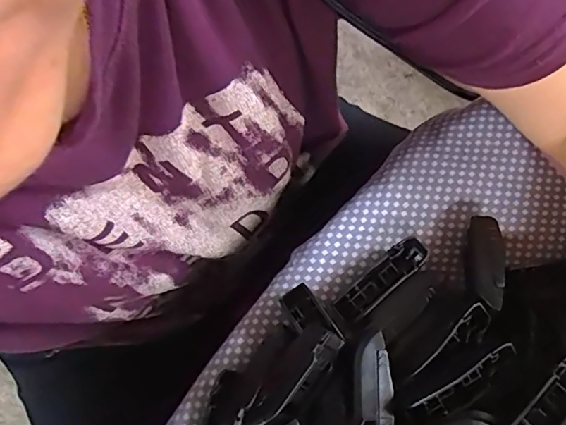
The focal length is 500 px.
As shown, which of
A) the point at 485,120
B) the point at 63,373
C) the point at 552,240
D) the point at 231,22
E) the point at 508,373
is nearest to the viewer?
the point at 508,373

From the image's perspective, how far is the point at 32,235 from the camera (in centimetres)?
25.1

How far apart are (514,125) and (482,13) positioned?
9.2cm

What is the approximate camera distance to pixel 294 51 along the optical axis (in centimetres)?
25.2

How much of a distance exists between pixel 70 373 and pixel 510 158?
464 mm

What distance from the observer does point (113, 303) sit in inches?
12.02

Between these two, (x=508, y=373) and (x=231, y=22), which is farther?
(x=231, y=22)

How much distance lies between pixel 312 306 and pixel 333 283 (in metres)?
0.025

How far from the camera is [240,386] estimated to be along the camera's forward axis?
0.782 ft

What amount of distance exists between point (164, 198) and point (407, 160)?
0.438 ft

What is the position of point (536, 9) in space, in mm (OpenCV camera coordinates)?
(100, -79, 192)

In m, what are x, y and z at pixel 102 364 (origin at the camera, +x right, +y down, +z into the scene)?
(-0.174, 0.154, 0.528)

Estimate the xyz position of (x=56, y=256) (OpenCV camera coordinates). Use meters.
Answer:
(-0.102, 0.022, 0.258)

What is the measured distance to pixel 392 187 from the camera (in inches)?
10.81

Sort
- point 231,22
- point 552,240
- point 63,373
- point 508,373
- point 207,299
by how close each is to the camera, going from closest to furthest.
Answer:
point 508,373, point 231,22, point 552,240, point 207,299, point 63,373

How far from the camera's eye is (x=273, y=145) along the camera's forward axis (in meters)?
0.279

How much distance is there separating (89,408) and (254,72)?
1.360 feet

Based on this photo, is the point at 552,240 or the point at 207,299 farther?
the point at 207,299

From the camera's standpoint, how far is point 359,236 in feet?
0.884

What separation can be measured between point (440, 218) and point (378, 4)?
0.113m

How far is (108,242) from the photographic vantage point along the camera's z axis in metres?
0.270

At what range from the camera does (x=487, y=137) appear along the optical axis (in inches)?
10.77

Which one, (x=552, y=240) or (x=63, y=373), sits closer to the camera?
(x=552, y=240)
